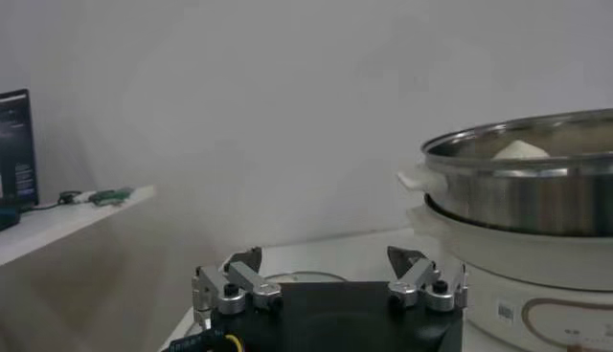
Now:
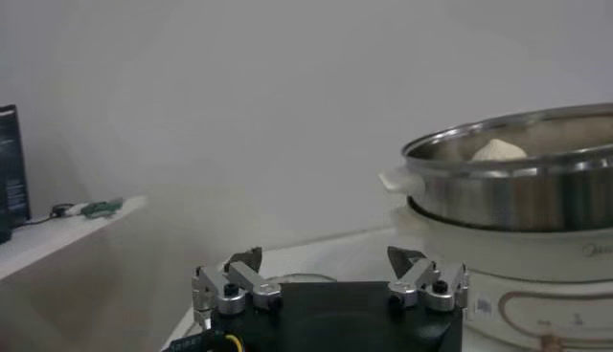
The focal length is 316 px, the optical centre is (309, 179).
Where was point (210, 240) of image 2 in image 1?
[216, 234]
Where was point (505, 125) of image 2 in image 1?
[529, 127]
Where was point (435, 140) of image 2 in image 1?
[455, 139]
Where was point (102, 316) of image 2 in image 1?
[104, 306]
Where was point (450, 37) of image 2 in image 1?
[471, 36]
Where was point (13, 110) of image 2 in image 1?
[25, 94]
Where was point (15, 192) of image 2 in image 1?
[24, 177]
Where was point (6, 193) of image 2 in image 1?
[15, 178]
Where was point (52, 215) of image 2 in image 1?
[59, 202]
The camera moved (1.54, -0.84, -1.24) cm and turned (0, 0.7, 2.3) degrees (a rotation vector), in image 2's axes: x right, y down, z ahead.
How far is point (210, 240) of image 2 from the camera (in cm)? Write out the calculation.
Same point in image 1: (216, 234)
Lens distortion: small
Corrected for the turn = (216, 234) rotated by (0, -0.7, -2.3) degrees = (214, 238)
Parallax in x = 214 - 210 = 4 px, too small to triangulate
Estimated depth ≈ 78.4 cm
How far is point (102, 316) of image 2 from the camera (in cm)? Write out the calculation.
Same point in image 1: (104, 306)
Lens distortion: small
Corrected for the turn = (104, 306) rotated by (0, -0.7, -2.3) degrees = (104, 315)
Parallax in x = 104 - 102 = 2 px, too small to triangulate
Estimated depth ≈ 86.1 cm
